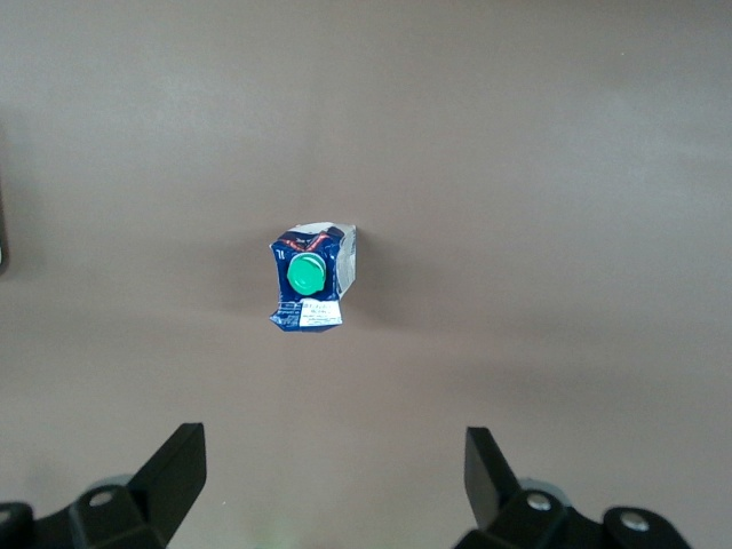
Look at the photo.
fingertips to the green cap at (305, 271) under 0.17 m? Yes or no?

No.

